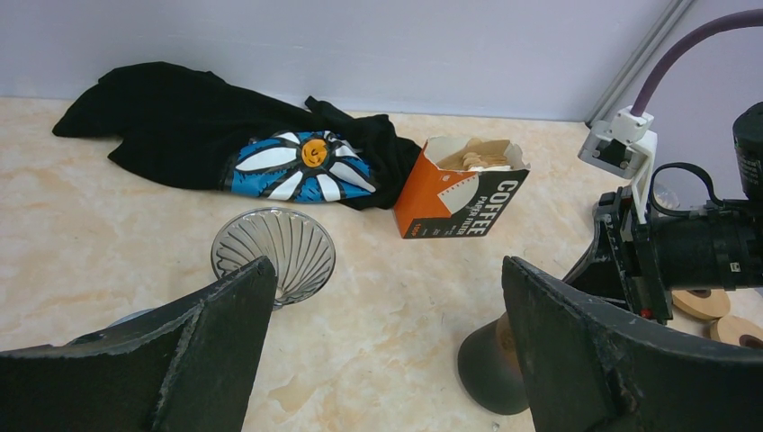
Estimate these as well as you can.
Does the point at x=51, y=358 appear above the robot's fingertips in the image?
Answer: no
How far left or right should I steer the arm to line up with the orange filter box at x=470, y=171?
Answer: 9.4 centimetres right
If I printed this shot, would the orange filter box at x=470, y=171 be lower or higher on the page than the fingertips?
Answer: higher
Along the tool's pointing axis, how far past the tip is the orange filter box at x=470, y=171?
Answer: 24.6 centimetres
